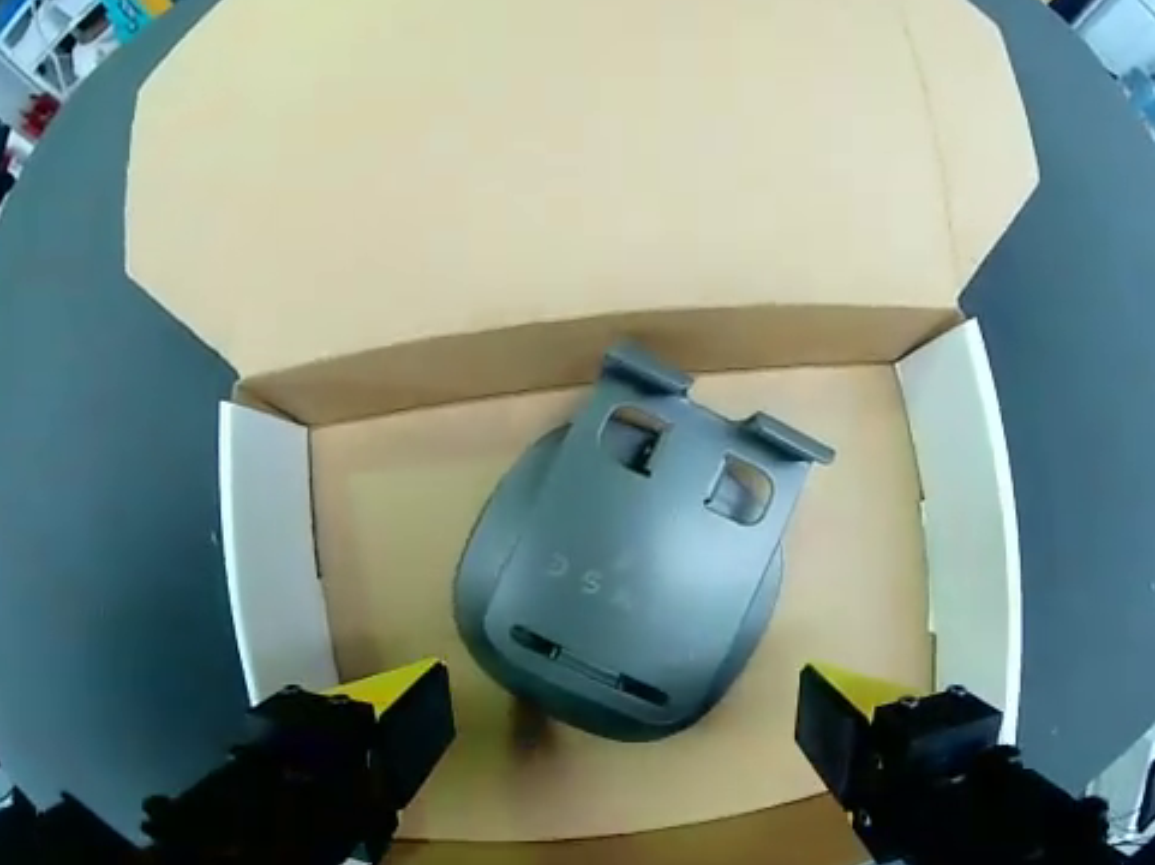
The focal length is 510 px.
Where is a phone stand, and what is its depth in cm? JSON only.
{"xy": [618, 568], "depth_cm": 11.5}
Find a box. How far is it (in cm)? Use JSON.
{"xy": [553, 188], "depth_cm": 8.8}
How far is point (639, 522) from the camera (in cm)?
11.6
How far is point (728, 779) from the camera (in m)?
0.130
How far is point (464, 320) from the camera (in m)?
0.097
